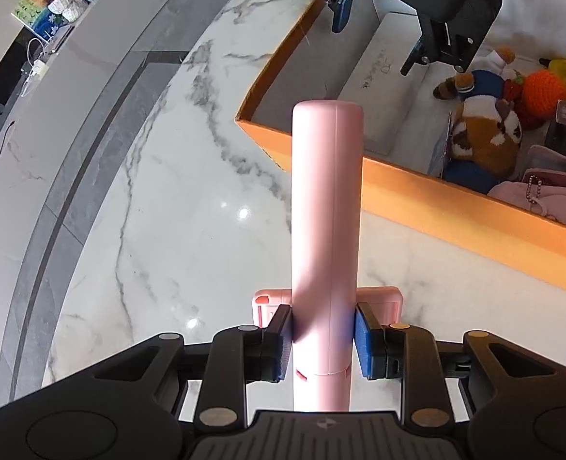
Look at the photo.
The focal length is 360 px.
depth check: the spot at pixel (x=357, y=457) vs the spot at pixel (x=262, y=191), which is farther
the spot at pixel (x=262, y=191)

how far the spot at pixel (x=262, y=191) from the spot at pixel (x=357, y=457)
(in centimeters)
29.8cm

need distance the spot at pixel (x=36, y=266) to the spot at pixel (x=246, y=196)
(in centimeters)
134.9cm

For this image, is the spot at pixel (x=391, y=80) less than 40cm away from the camera?
yep

